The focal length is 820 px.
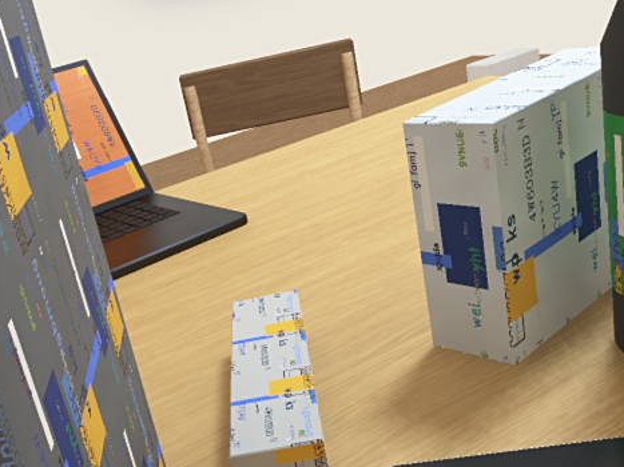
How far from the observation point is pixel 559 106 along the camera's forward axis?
526 mm

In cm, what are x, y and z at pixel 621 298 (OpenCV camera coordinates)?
(18.5, 3.9, 50.9)

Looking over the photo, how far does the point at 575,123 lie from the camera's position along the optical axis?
542 millimetres

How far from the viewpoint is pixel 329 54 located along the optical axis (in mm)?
1959

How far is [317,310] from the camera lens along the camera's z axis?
65.8cm

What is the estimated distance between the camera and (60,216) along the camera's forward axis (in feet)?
1.09

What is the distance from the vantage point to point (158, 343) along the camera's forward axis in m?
0.65

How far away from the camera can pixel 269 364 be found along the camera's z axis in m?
0.50

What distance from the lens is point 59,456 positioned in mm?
252

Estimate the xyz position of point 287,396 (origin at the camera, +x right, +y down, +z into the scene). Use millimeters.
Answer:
(-14, 93, 460)

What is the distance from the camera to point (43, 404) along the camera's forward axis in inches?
9.72
